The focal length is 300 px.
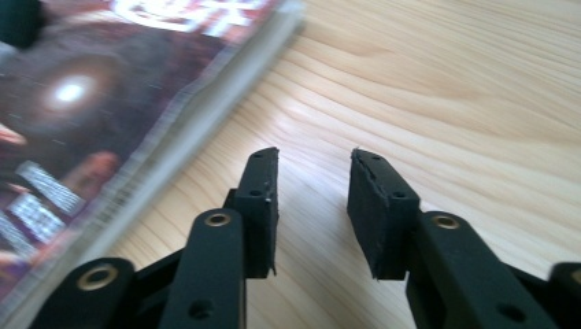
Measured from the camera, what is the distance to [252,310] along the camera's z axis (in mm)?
96

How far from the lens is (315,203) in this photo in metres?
0.114

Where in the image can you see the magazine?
[82,103]

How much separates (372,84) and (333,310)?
0.101 meters

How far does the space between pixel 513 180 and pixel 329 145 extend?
0.073m

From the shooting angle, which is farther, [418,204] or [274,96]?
[274,96]

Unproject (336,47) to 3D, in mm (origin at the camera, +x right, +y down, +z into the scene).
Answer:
(24, -62, 157)

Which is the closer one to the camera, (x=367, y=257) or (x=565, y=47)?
(x=367, y=257)

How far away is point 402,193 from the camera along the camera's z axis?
70 millimetres

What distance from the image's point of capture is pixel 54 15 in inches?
6.17

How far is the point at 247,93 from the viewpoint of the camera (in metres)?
0.143

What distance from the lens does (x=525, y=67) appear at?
0.145 meters

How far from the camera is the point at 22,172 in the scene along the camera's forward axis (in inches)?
4.64

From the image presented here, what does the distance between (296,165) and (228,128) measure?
0.036 m

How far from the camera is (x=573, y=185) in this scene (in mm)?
113

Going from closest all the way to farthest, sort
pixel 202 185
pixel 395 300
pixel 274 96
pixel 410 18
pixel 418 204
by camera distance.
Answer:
pixel 418 204
pixel 395 300
pixel 202 185
pixel 274 96
pixel 410 18

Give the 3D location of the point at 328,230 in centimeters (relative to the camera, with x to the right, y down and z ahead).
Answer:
(1.4, 2.4, 10.8)

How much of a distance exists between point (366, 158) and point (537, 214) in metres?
0.074
